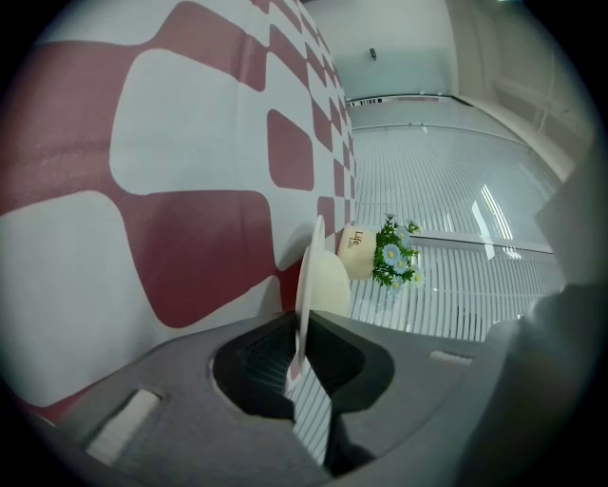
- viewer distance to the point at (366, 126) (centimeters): 102
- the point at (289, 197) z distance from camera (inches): 5
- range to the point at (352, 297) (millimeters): 424
